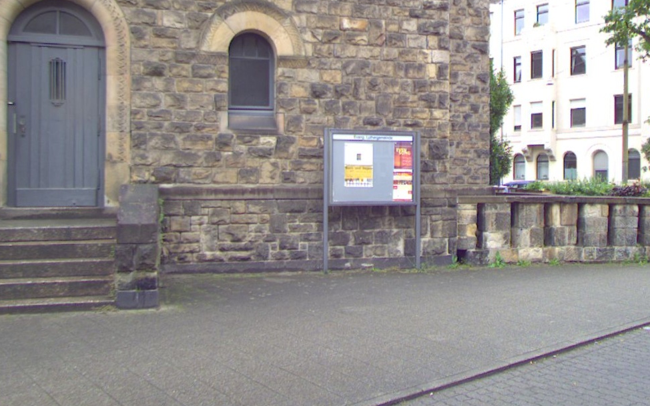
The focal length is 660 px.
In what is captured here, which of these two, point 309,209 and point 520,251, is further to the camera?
point 520,251

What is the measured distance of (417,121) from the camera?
1007 centimetres

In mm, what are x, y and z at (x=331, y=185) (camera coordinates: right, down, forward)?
(99, -251, 9374)

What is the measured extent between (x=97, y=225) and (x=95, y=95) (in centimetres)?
219

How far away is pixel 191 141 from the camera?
9.27 meters

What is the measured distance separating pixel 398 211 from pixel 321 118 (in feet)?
5.77

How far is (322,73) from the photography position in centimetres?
970

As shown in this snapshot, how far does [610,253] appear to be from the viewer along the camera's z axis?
10.8 metres

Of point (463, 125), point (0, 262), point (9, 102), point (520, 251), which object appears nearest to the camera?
point (0, 262)

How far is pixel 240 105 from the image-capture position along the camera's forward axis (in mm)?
9717

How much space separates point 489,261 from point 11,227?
6.66m

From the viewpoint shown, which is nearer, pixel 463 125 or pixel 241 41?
pixel 241 41

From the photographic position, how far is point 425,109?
10.1 m

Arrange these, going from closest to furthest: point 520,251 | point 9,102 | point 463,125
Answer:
point 9,102
point 520,251
point 463,125

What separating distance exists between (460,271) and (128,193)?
485 centimetres

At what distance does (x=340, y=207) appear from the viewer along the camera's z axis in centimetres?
973

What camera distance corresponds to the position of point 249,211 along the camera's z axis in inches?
371

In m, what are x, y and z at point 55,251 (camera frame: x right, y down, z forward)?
(-2.98, 0.50, 7.57)

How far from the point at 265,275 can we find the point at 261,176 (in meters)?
1.42

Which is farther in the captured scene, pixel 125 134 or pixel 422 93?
pixel 422 93

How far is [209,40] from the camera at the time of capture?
9.31m

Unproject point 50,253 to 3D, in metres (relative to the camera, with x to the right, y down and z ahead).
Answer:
(-3.03, 0.53, 7.57)

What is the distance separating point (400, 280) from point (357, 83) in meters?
2.94
